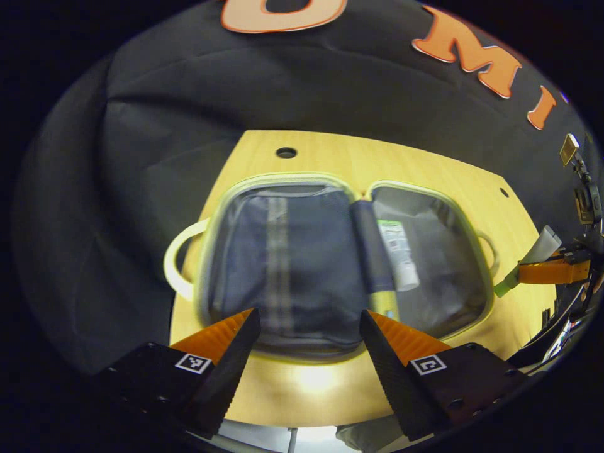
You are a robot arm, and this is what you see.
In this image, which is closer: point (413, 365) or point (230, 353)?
point (413, 365)
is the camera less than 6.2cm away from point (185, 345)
no
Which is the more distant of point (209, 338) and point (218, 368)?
point (209, 338)
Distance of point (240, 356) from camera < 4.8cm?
no
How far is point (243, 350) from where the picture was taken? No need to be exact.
approximately 10cm
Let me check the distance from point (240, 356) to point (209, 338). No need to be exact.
approximately 2cm
